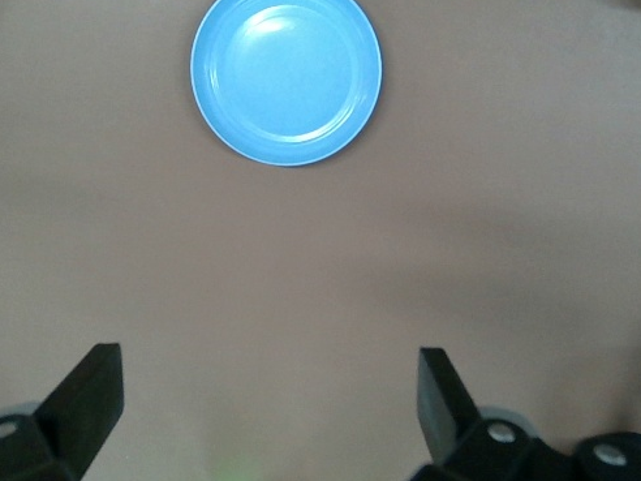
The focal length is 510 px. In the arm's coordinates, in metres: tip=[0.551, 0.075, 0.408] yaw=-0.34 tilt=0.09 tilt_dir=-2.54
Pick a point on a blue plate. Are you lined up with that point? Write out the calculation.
Blue plate: pixel (285, 69)
Spot straight below the gripper: (314, 162)
Offset right in the image ≈ -0.029 m
Offset up in the image ≈ 0.098 m
Image right, in the arm's axes = (cos(yaw), sin(yaw)) = (cos(-0.34), sin(-0.34)) = (0.943, -0.333)
Image up, in the arm's axes = (-sin(yaw), cos(yaw)) = (0.333, 0.943)
Move = offset right × image right + offset up × image up = -0.029 × (0.943, -0.333) + 0.098 × (0.333, 0.943) = (0.005, 0.102) m
Target = tip + move = (0.551, 0.075) + (0.005, 0.102) = (0.556, 0.177) m
Length of the move = √(0.005² + 0.102²) = 0.102 m
Lined up (within 0.02 m)? 0.102 ≥ 0.02, so no
